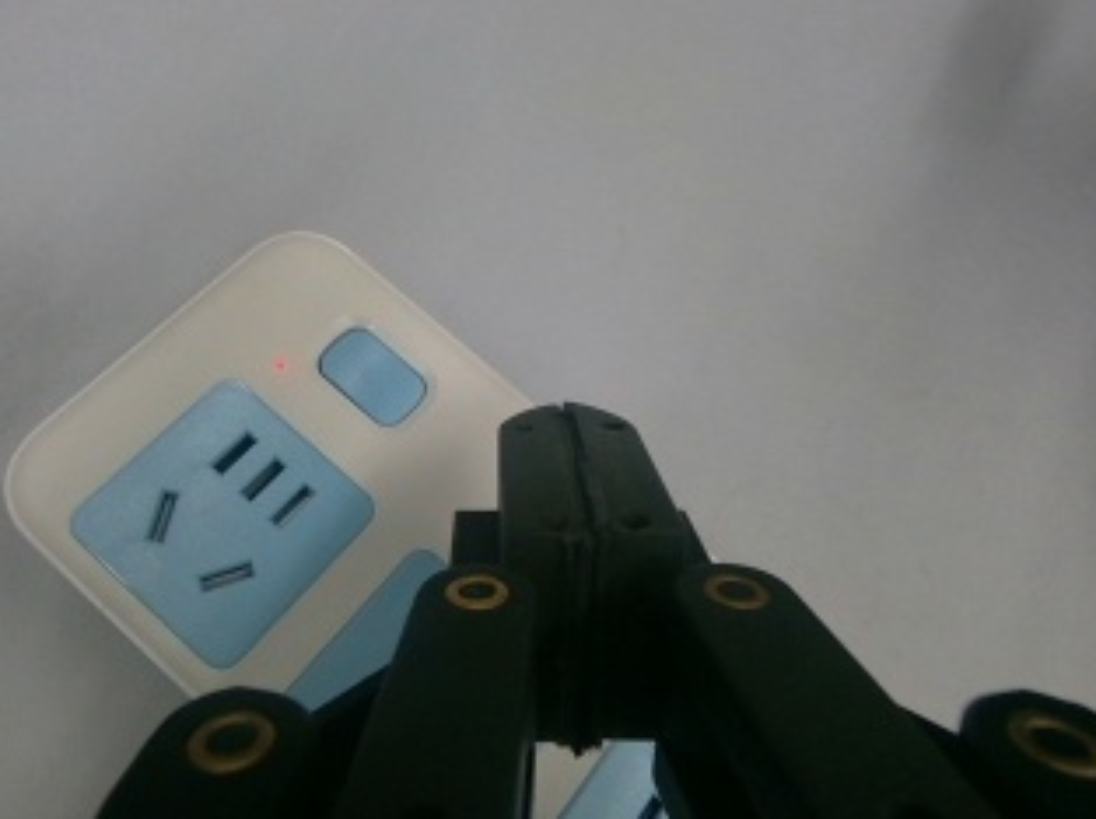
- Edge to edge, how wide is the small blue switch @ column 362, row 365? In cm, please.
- 1.2 centimeters
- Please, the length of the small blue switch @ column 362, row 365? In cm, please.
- 1.9 centimeters
